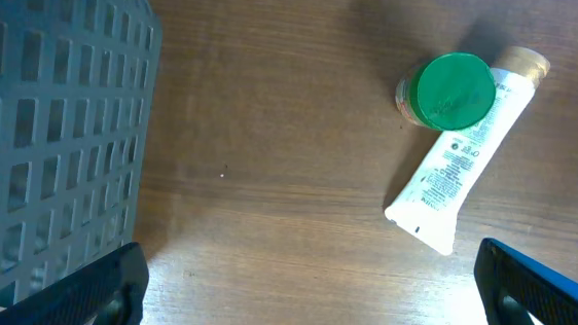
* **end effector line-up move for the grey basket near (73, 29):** 6.0 inches left, 1.7 inches up
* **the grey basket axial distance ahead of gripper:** 5.8 inches
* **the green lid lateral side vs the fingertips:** right
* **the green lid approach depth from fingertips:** 7.8 inches
